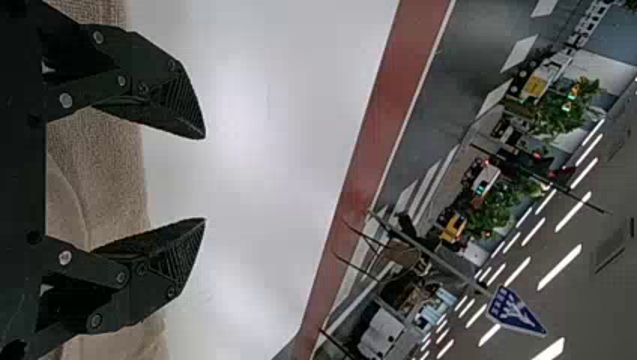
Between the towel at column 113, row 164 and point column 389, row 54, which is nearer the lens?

the towel at column 113, row 164

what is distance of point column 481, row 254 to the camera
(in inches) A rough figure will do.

388in

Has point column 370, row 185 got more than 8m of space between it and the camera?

no

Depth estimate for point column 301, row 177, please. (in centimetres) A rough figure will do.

47cm

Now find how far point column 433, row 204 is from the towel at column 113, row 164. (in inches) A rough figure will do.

315in

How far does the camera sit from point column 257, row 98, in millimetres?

321mm

